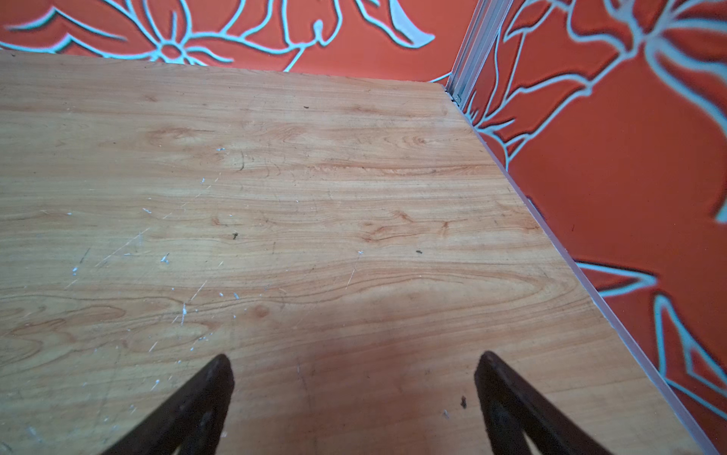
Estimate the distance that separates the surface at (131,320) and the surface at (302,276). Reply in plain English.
Measured in 3D, the distance from the surface at (131,320) to the surface at (302,276) is 10.5 centimetres.
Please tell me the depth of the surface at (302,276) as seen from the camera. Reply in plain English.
The surface at (302,276) is at a depth of 18.8 centimetres.
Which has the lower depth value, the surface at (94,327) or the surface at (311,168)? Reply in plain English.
Of the surface at (94,327) and the surface at (311,168), the shallower in depth is the surface at (94,327).
